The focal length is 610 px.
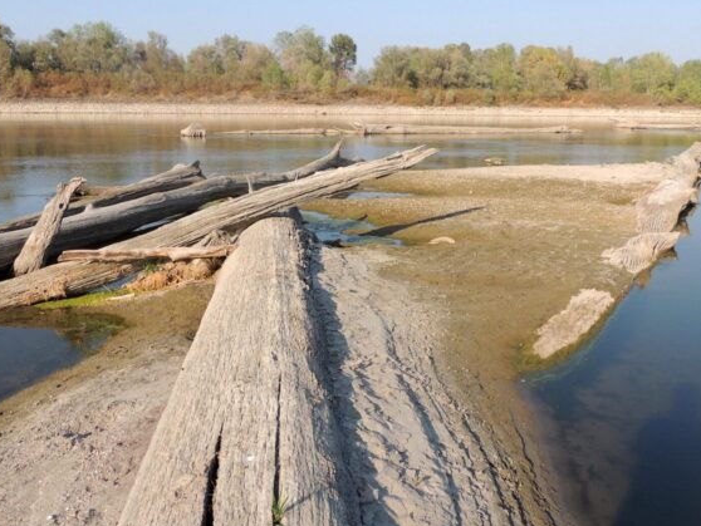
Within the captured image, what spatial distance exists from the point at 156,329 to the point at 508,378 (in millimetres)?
3590

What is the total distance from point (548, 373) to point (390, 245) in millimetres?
4862

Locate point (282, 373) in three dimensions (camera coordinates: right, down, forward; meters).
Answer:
(-0.46, 0.74, 4.11)

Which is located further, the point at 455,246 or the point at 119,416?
the point at 455,246

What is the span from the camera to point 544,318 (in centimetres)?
642

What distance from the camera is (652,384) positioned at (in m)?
5.29

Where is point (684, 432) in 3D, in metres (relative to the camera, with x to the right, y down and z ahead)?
(2.50, 1.27, 4.51)

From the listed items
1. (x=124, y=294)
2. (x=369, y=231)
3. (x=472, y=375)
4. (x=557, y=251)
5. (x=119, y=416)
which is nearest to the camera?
(x=119, y=416)

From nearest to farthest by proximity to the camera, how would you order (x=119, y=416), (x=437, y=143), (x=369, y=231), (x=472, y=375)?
(x=119, y=416) < (x=472, y=375) < (x=369, y=231) < (x=437, y=143)

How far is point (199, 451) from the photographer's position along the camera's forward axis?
10.5 feet

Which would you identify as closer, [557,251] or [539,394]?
[539,394]

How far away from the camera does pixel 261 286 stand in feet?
19.8

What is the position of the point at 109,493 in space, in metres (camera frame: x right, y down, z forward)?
(-1.33, 1.28, 3.44)

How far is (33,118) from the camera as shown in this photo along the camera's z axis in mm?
55340

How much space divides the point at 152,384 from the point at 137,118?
57.7m

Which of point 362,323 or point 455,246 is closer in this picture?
point 362,323

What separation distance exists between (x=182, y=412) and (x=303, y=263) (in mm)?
3929

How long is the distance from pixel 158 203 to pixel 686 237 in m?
9.43

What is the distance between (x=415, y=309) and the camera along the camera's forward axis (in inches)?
261

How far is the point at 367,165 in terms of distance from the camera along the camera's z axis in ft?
34.0

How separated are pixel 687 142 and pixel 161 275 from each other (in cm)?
3457

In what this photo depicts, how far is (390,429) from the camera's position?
3970mm

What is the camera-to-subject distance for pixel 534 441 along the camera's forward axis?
4.29 metres
